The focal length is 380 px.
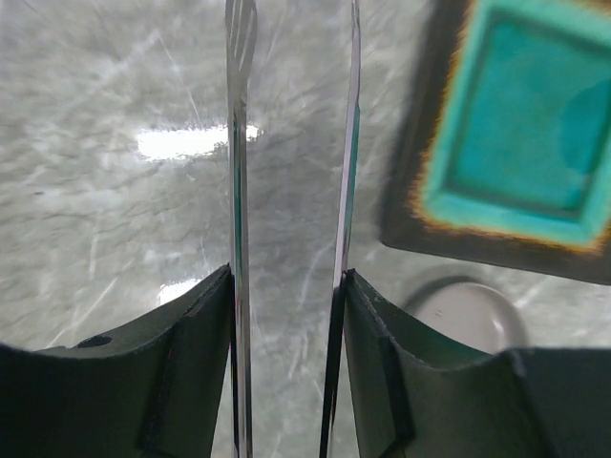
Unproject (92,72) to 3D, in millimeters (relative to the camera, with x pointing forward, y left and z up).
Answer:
(218, 125, 94)

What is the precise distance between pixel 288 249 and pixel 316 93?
10.6 cm

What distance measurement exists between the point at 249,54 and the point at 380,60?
0.280 feet

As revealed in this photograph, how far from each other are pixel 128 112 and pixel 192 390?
19.1 cm

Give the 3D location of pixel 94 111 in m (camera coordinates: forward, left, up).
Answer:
(0.223, 0.126, 0.072)

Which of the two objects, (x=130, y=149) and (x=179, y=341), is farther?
(x=130, y=149)

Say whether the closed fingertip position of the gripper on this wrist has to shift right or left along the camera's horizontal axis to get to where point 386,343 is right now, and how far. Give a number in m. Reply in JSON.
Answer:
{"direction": "right", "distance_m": 0.023}

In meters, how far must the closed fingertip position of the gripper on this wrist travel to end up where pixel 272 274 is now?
0.11

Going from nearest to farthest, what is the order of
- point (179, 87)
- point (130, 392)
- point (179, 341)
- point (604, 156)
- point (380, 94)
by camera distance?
point (130, 392) < point (179, 341) < point (179, 87) < point (380, 94) < point (604, 156)

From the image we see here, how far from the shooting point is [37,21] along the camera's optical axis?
0.21 m

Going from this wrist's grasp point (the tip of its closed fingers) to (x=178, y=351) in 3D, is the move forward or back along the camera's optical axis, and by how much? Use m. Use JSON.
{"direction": "back", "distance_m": 0.067}

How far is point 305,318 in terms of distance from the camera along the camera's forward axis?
27.2cm

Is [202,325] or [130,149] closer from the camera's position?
[202,325]

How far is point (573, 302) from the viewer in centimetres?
31.2

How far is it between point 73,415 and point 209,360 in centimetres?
5.9

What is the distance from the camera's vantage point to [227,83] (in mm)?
232

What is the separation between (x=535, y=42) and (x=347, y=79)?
13.0cm

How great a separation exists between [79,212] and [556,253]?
0.33m

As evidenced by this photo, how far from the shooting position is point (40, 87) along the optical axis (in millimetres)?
215

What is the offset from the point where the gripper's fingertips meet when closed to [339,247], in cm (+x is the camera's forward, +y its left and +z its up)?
(11.3, -3.1, 0.6)

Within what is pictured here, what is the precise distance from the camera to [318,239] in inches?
10.32

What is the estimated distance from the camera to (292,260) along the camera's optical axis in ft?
0.86

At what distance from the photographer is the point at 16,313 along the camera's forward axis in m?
0.24

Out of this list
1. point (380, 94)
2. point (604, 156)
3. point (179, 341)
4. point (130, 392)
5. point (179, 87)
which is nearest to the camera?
point (130, 392)

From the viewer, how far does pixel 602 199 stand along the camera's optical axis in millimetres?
281

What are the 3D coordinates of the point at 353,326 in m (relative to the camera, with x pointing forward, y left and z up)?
(0.115, -0.015, -0.029)
